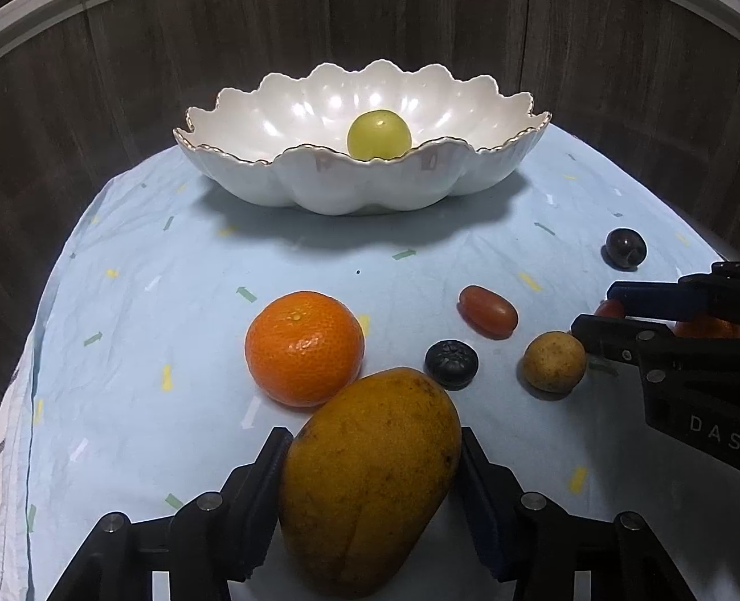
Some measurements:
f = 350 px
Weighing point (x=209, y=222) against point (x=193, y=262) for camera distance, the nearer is point (x=193, y=262).
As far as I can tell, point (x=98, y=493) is 9.9 centimeters from the camera.
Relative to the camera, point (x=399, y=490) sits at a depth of 8.0 centimeters.
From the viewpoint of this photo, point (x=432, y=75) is 31.5 centimeters away.
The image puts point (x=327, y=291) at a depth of 17.8 centimeters.
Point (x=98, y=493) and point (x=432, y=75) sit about 42.8 centimeters from each other.
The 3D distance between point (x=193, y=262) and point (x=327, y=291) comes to 9.3 centimeters.
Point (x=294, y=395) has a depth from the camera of 11.7 centimeters.
